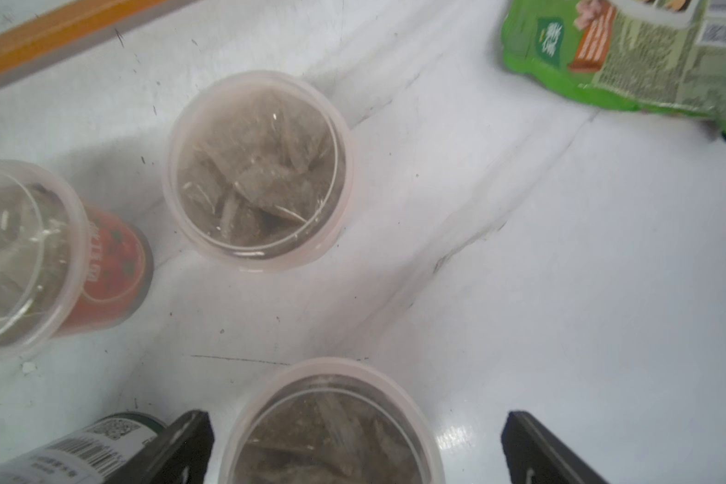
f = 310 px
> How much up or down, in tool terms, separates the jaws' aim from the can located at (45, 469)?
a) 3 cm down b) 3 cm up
a
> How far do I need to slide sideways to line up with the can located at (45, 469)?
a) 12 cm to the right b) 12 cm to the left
b
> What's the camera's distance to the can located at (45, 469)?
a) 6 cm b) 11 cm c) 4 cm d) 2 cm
b
